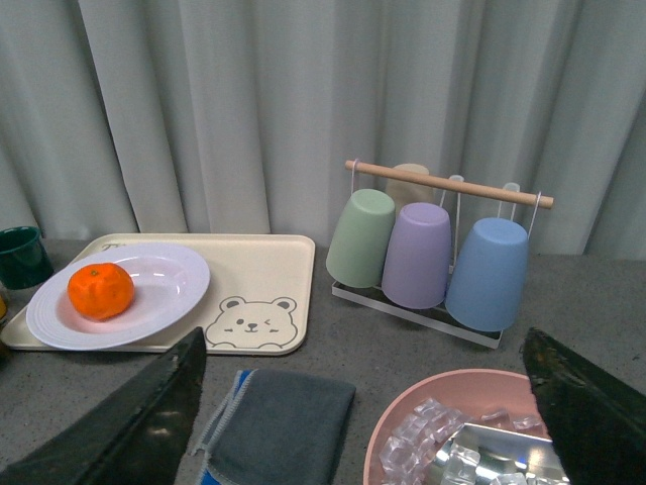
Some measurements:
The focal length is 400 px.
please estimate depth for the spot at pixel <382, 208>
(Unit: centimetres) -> The camera is 45.7 cm from the spot at pixel <382, 208>.
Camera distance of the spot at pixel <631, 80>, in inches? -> That's 20.6 in.
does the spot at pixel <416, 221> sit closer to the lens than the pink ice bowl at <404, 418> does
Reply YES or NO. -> NO
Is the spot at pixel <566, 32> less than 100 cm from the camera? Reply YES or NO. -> YES
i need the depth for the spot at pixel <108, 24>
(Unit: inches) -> Depth: 19.9 in.
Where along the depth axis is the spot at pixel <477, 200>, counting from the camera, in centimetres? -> 54.1 cm, roughly.
